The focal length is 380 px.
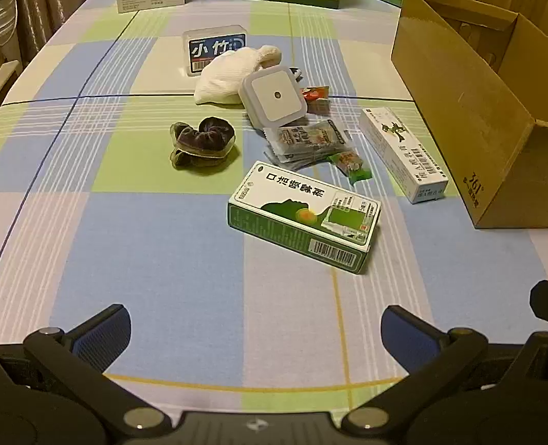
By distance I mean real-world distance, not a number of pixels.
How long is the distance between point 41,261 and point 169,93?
0.874ft

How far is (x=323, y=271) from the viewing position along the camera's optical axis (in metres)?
0.304

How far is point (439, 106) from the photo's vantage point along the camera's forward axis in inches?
16.23

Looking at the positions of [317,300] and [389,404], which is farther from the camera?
[317,300]

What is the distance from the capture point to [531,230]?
0.347 metres

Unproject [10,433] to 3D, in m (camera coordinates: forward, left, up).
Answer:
(0.047, 0.044, -0.036)

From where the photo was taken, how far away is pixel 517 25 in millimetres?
475

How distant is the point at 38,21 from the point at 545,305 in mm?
1890

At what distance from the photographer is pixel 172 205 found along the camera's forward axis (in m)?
0.338

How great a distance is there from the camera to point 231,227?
12.83 inches

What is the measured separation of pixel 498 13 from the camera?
1.531 ft

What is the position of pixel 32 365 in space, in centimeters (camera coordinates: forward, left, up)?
(7.6, 5.8, -3.5)

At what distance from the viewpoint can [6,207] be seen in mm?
319

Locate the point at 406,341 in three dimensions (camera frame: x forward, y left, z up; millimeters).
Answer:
(116, -43, -39)

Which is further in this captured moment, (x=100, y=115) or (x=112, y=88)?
(x=112, y=88)

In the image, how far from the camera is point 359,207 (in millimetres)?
308

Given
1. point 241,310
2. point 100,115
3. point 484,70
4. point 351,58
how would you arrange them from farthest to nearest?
point 351,58 → point 100,115 → point 484,70 → point 241,310

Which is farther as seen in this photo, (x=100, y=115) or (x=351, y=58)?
(x=351, y=58)

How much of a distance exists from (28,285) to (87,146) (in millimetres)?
177

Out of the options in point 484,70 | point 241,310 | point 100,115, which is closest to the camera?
point 241,310

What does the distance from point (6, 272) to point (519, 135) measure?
1.473 feet

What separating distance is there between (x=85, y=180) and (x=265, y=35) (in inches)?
15.09

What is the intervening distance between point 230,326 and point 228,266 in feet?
0.168
